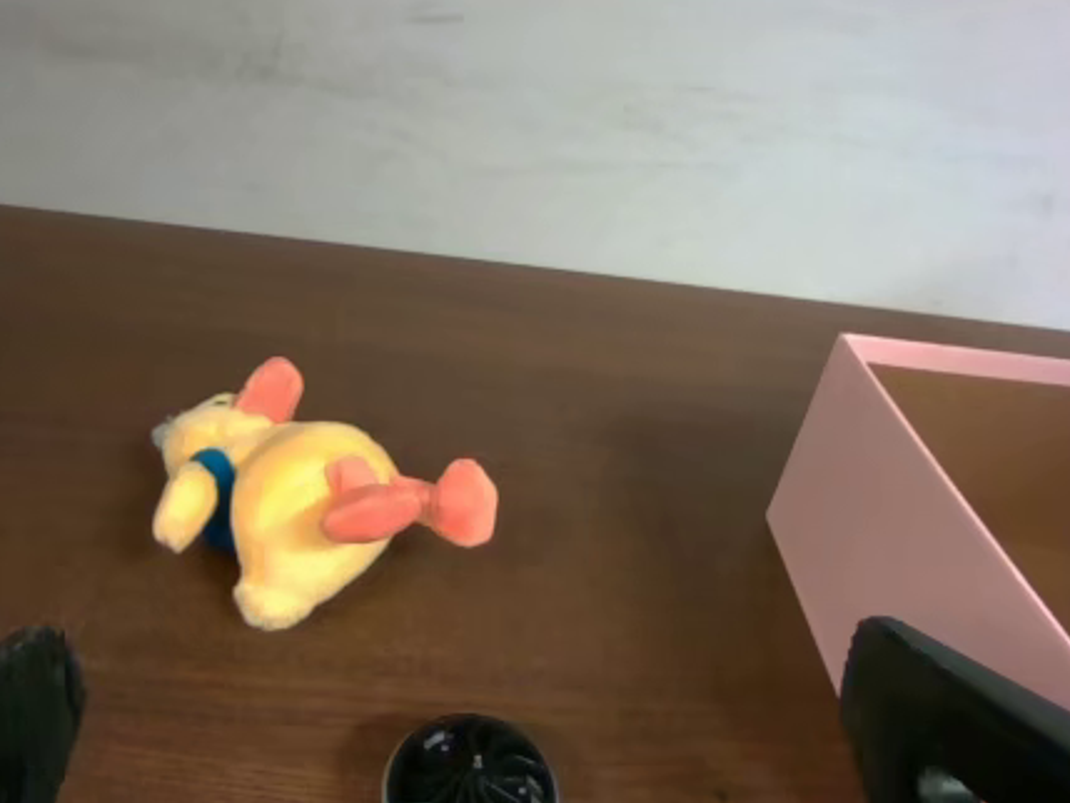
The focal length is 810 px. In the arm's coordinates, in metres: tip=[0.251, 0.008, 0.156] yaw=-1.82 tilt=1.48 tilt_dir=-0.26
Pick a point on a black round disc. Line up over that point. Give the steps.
Black round disc: at (467, 771)
Going straight down, the gripper lands: below the picture
Error right in the picture ≈ 0.020 m
Error up in the picture ≈ 0.081 m
Picture right, in the arm's axes = (cos(yaw), sin(yaw)) = (cos(-1.82), sin(-1.82)) = (-0.247, -0.969)
Picture up, in the arm's axes = (-sin(yaw), cos(yaw)) = (0.969, -0.247)
Move = error right · picture right + error up · picture up = 0.020 · (-0.247, -0.969) + 0.081 · (0.969, -0.247) = (0.074, -0.039) m
Goal = tip + move = (0.251, 0.008) + (0.074, -0.039) = (0.325, -0.031) m
Length of the move = √(0.074² + (-0.039)²) = 0.084 m
Lined up before moving (within 0.02 m)? 0.084 ≥ 0.02, so no
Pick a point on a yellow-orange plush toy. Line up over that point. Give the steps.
Yellow-orange plush toy: at (290, 490)
Going straight down, the gripper lands: below the picture
Error right in the picture ≈ -0.048 m
Error up in the picture ≈ 0.167 m
Picture right, in the arm's axes = (cos(yaw), sin(yaw)) = (cos(-1.82), sin(-1.82)) = (-0.247, -0.969)
Picture up, in the arm's axes = (-sin(yaw), cos(yaw)) = (0.969, -0.247)
Move = error right · picture right + error up · picture up = -0.048 · (-0.247, -0.969) + 0.167 · (0.969, -0.247) = (0.174, 0.005) m
Goal = tip + move = (0.251, 0.008) + (0.174, 0.005) = (0.425, 0.013) m
Length of the move = √(0.174² + 0.005²) = 0.174 m
Lined up before moving (within 0.02 m)? 0.174 ≥ 0.02, so no
